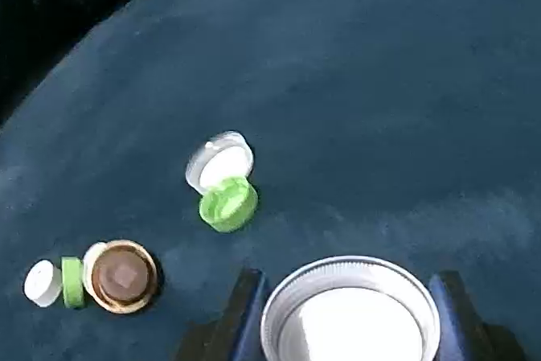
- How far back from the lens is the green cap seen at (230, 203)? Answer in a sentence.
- Its depth is about 24.7 cm.
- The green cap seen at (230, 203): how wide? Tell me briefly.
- Roughly 3.0 cm.
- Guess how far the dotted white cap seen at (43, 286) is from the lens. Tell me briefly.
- About 28.0 cm from the camera.
